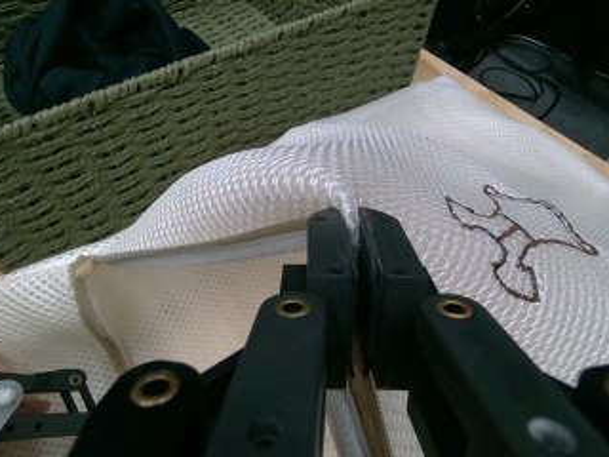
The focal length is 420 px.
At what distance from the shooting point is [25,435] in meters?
0.181

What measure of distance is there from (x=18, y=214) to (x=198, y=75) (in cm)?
13.1

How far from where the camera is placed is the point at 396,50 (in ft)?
1.186

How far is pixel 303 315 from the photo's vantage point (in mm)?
71

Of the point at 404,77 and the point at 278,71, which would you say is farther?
the point at 404,77

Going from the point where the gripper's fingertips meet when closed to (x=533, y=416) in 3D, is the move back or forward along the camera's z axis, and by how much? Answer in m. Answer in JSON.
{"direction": "back", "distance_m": 0.063}

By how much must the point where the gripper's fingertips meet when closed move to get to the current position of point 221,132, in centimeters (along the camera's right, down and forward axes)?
(-6.9, -7.4, 18.1)

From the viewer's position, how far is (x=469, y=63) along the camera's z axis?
63.46 inches

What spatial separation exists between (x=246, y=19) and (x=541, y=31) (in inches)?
68.52

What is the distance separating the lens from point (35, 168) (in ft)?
0.743

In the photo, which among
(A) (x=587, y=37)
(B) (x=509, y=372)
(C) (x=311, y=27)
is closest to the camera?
(B) (x=509, y=372)

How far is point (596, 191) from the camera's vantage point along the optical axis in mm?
328

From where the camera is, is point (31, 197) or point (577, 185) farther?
point (577, 185)

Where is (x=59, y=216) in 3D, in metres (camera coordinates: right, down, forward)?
(-0.150, -0.008, 0.256)

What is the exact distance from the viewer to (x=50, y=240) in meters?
0.265

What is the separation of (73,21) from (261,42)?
13.2 centimetres

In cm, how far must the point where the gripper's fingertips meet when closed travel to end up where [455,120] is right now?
31.5

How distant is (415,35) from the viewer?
1.199 ft

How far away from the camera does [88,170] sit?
0.815 feet

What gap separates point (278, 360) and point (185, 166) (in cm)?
25.4

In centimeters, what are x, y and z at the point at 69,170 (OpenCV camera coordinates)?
(-13.5, -3.3, 23.9)

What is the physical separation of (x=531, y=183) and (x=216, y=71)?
26.6 centimetres

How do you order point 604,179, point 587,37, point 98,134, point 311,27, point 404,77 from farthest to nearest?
point 587,37 > point 404,77 > point 604,179 > point 311,27 > point 98,134

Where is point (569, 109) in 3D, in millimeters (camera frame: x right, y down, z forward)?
(977, -438, 1490)

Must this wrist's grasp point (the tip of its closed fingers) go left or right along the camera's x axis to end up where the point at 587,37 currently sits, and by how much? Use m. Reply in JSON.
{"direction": "right", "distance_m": 1.064}

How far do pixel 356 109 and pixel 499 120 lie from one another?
13.0 centimetres

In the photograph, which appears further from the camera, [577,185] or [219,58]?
[577,185]
